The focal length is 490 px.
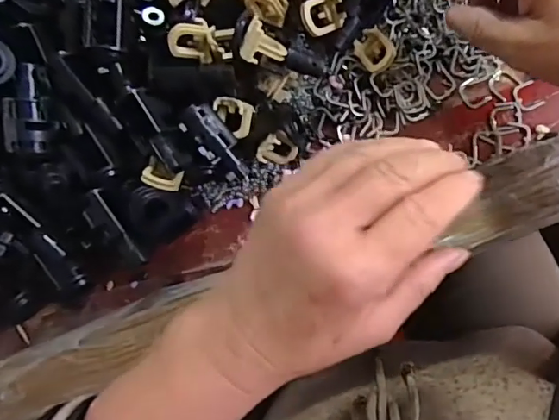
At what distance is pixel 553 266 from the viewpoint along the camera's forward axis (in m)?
0.418

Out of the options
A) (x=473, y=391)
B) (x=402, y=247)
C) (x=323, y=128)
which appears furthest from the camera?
(x=323, y=128)

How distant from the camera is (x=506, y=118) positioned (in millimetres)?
303

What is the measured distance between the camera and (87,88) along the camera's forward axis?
0.314 metres

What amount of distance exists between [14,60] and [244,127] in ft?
0.425

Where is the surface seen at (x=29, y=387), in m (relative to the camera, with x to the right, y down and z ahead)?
(-0.149, 0.109, 0.334)

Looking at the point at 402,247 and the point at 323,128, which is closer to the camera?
the point at 402,247

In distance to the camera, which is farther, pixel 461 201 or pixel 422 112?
pixel 422 112

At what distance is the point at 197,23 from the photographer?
0.981 feet

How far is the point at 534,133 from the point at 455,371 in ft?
0.551

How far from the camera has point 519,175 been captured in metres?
0.288

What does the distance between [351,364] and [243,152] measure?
0.570 ft

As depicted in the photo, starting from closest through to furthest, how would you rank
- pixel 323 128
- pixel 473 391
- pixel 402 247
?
pixel 402 247, pixel 473 391, pixel 323 128

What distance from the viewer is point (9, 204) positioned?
321 mm

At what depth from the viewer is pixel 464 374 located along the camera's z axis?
31.0cm

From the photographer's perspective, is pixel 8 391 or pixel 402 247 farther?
pixel 8 391

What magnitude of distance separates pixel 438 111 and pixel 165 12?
7.14 inches

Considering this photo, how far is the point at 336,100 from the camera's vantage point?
322 millimetres

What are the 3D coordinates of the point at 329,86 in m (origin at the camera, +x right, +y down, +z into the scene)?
(0.035, -0.082, 0.323)

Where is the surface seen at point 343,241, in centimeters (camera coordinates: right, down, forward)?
(2.4, 1.1, 17.2)

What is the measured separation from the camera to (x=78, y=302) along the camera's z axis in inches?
13.51

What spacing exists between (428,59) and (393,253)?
0.194 m
